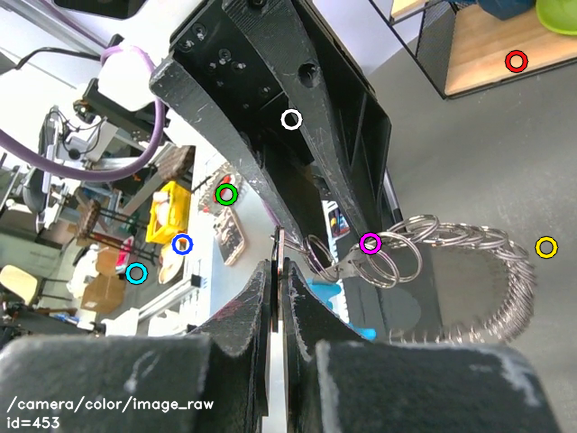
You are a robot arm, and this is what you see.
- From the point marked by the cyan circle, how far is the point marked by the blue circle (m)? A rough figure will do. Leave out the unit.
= 1.08
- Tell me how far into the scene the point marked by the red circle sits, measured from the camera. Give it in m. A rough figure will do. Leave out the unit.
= 0.44
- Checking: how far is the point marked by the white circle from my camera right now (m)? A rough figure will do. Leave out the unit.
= 0.19
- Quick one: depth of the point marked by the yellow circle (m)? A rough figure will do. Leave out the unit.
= 0.36
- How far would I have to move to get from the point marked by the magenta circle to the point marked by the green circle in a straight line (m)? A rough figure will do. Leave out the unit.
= 0.77
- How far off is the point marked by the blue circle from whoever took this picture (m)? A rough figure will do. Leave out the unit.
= 2.65
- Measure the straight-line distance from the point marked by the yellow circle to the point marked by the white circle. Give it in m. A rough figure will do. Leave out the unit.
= 0.33
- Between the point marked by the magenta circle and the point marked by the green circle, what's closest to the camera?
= point marked by the magenta circle
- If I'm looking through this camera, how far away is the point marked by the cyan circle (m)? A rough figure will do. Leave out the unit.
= 3.41
